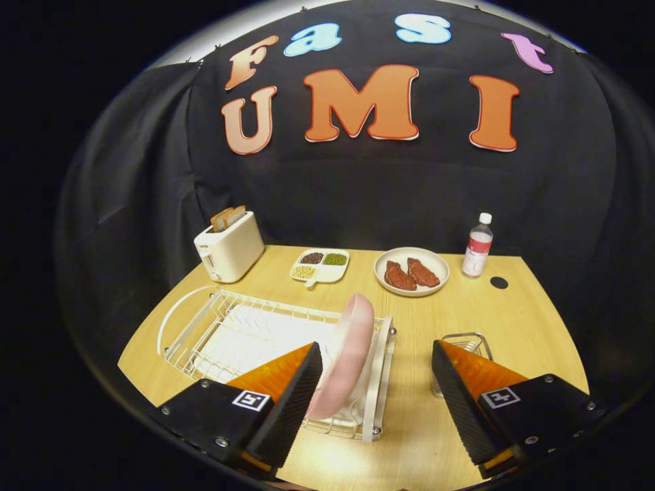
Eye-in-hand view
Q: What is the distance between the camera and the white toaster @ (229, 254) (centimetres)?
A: approximately 56.3 centimeters
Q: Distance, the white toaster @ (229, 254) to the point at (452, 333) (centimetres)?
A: approximately 56.8 centimeters
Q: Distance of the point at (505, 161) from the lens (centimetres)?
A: approximately 44.2 centimeters
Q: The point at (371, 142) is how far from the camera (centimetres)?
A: approximately 57.6 centimeters
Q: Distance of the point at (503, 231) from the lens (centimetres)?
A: approximately 54.4 centimeters
